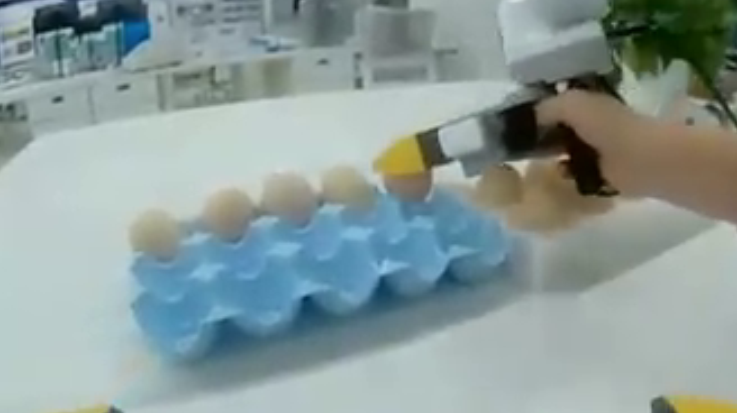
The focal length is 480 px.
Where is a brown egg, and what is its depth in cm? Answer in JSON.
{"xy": [286, 196], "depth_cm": 33.6}
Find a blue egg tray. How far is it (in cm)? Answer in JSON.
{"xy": [252, 286], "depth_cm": 26.2}
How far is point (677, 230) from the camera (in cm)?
36.8
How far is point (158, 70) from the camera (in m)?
2.437
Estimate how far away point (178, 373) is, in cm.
22.7
